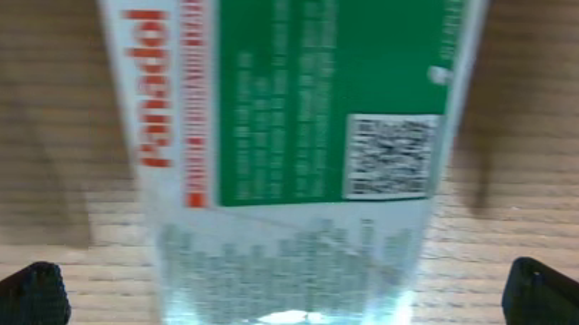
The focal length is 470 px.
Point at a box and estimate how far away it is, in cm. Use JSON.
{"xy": [294, 26], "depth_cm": 6.5}
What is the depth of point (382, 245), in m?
0.077
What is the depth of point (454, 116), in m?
0.071
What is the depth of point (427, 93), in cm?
6.9
